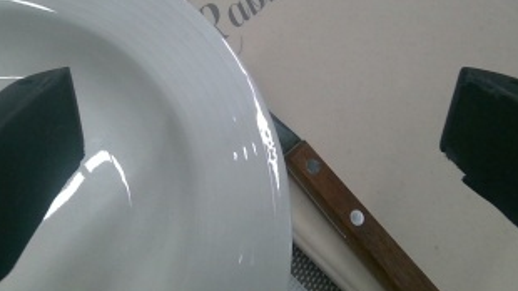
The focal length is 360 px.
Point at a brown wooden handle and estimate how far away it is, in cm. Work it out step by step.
Pixel: (370, 243)
Endpoints: (353, 250), (380, 225)
Size in pixels = sqrt((380 - 353)**2 + (250 - 225)**2) = 37 px
True size ~ 1.5 cm
Distance = focal length * true size / size in pixels = 360 * 1.5 / 37 = 14.6 cm
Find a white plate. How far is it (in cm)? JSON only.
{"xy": [14, 4], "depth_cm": 14.1}
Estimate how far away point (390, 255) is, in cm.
14.5
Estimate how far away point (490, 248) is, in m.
0.165
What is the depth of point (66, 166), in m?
0.080
